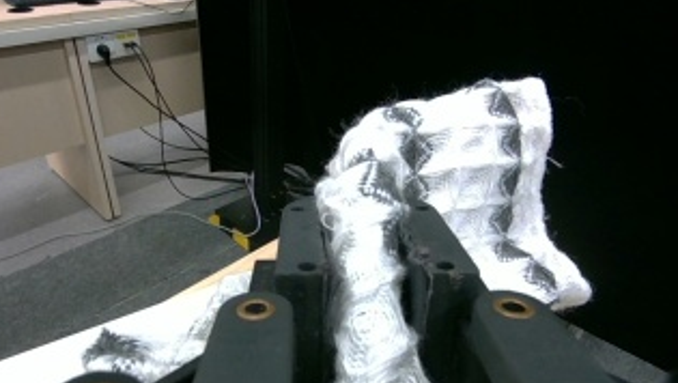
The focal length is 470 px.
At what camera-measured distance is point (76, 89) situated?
1403 millimetres

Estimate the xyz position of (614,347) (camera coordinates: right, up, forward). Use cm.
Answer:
(62.4, -35.5, 107.4)

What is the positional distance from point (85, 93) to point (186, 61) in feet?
1.18

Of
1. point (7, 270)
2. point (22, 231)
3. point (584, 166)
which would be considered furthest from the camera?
point (22, 231)

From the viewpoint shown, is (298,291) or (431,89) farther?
(431,89)

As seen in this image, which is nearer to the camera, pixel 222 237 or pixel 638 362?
pixel 638 362

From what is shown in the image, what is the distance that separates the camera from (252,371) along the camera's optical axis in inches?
2.24

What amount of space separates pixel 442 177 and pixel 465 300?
0.153 feet

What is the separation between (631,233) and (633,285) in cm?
11.9

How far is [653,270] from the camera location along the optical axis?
37.37 inches

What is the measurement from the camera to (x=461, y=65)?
1067 mm

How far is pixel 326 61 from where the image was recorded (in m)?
1.33

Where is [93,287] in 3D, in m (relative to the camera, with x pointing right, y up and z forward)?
(-0.759, -0.296, 1.392)

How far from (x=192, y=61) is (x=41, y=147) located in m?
0.57

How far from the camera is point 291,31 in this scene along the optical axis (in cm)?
136.8

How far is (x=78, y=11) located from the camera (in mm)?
1337

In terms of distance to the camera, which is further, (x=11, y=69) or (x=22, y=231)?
(x=22, y=231)

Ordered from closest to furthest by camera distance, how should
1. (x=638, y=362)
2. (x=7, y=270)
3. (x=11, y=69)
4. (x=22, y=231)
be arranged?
1. (x=638, y=362)
2. (x=11, y=69)
3. (x=7, y=270)
4. (x=22, y=231)

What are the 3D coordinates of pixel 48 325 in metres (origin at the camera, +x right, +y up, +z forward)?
(-0.815, -0.378, 1.252)

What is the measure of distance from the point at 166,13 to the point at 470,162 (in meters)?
1.59

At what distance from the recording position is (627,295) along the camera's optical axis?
3.286 ft

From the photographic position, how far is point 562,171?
998 millimetres

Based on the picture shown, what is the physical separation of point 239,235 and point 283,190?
0.738 feet
